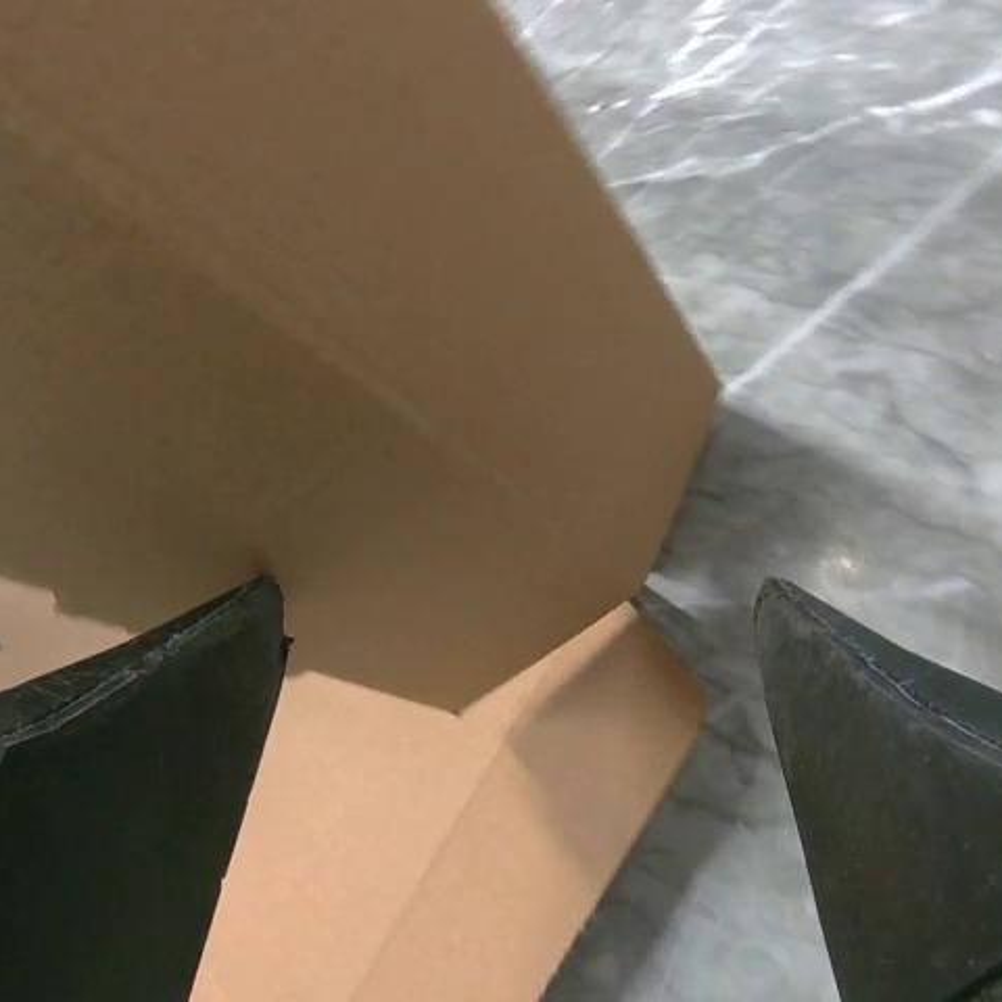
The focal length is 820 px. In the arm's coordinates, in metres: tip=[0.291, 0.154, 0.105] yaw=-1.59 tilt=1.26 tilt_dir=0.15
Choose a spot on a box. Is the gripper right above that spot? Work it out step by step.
Box: at (272, 287)
Where the gripper would land: (685, 664)
Gap right in the image ≈ -0.001 m
Gap up in the image ≈ 0.027 m
Image right, in the arm's axes = (cos(yaw), sin(yaw)) = (cos(-1.59), sin(-1.59)) = (-0.019, -1.000)
Image up, in the arm's axes = (-sin(yaw), cos(yaw)) = (1.000, -0.019)
Move = gap right × image right + gap up × image up = -0.001 × (-0.019, -1.000) + 0.027 × (1.000, -0.019) = (0.027, 0.000) m
Goal = tip + move = (0.291, 0.154) + (0.027, 0.000) = (0.318, 0.154) m
Distance to move = √(0.027² + 0.000²) = 0.027 m
Lined up (within 0.02 m)? 0.027 ≥ 0.02, so no
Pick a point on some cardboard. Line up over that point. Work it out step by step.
Cardboard: at (426, 854)
Where the gripper would land: (685, 664)
Gap right in the image ≈ -0.082 m
Gap up in the image ≈ -0.053 m
Image right, in the arm's axes = (cos(yaw), sin(yaw)) = (cos(-1.59), sin(-1.59)) = (-0.019, -1.000)
Image up, in the arm's axes = (-sin(yaw), cos(yaw)) = (1.000, -0.019)
Move = gap right × image right + gap up × image up = -0.082 × (-0.019, -1.000) + (-0.053) × (1.000, -0.019) = (-0.051, 0.083) m
Goal = tip + move = (0.291, 0.154) + (-0.051, 0.083) = (0.240, 0.237) m
Distance to move = √((-0.051)² + 0.083²) = 0.097 m
Lined up already (within 0.02 m)? 0.097 ≥ 0.02, so no
